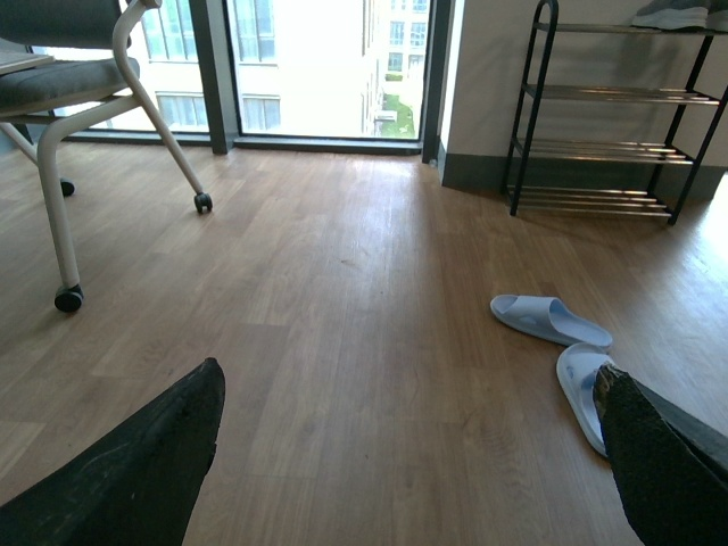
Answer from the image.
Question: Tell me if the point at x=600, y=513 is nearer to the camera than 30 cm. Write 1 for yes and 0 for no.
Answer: 0

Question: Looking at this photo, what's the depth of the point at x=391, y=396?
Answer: 74.9 cm

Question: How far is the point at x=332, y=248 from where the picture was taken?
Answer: 117.4 cm

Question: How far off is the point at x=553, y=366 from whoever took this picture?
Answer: 81.7 cm

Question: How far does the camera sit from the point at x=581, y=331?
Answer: 84.8 cm

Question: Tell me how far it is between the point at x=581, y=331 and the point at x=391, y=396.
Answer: 38.8 cm

